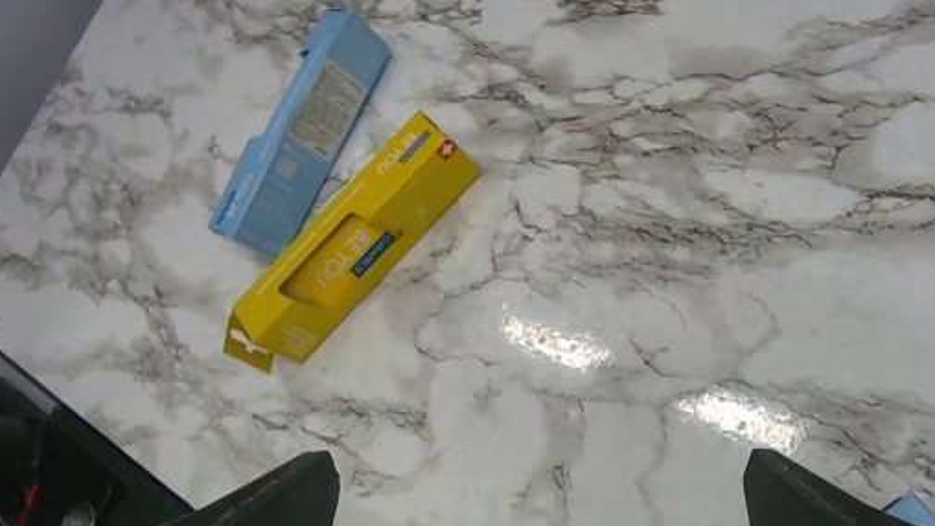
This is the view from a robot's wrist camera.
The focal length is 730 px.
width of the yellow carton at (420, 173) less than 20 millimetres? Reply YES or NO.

NO

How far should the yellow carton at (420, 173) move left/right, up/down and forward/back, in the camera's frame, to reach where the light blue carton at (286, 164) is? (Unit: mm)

94 to the left; 20 up; 51 forward

